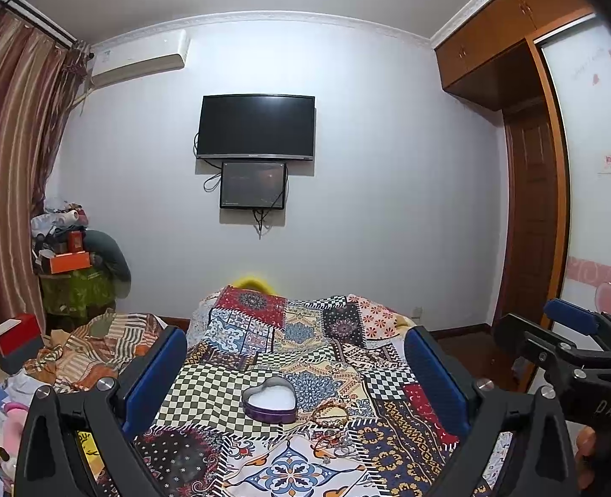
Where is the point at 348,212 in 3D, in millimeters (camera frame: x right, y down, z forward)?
(276, -236, 1671)

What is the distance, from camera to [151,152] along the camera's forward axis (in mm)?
1465

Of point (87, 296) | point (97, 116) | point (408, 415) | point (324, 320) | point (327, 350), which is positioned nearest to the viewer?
point (408, 415)

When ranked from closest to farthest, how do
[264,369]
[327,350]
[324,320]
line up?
1. [264,369]
2. [327,350]
3. [324,320]

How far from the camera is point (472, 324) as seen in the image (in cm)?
194.1

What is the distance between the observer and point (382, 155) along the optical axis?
1.649m

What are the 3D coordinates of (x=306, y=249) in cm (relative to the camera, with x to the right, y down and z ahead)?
(0.8, 0.4, 167.5)

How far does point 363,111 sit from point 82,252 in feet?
6.615

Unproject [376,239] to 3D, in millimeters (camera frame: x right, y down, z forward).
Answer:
(481, -63, 1718)

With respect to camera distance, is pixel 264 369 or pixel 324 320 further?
pixel 324 320

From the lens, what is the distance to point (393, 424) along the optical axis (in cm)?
33.7

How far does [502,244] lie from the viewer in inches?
72.07

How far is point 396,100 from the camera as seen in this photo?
161.0cm

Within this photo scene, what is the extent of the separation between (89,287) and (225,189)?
107.3 cm

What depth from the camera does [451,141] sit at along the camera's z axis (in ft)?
5.554

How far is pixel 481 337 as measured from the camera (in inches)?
72.51

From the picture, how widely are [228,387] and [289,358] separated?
0.738 ft

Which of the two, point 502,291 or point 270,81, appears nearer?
point 270,81

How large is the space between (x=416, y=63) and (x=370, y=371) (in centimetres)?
220.2

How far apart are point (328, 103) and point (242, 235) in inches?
41.46

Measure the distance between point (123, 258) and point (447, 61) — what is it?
2831mm

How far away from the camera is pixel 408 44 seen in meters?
1.560
